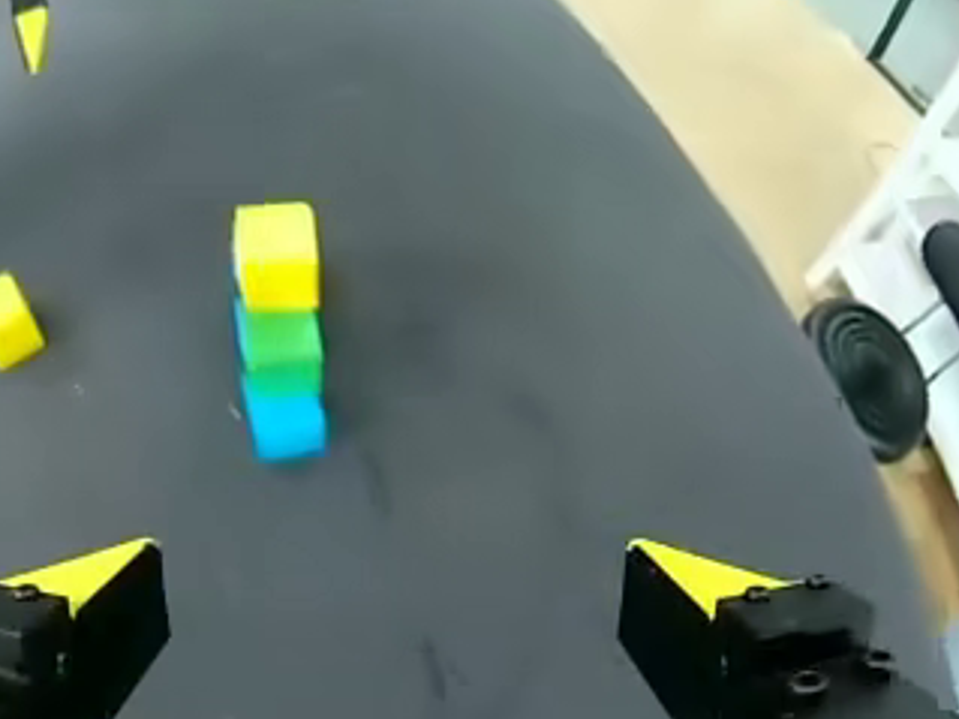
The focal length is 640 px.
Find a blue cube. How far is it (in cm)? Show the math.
Location: (287, 422)
Edges: (251, 422), (326, 422)
Span in pixels = 326 - 251 = 75 px
Real span ≈ 3.2 cm
Depth = focal length × real span / span in pixels = 640 × 3.2 / 75 = 27.3 cm
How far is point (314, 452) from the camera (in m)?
0.29
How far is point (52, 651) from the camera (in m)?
0.06
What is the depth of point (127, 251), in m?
0.34
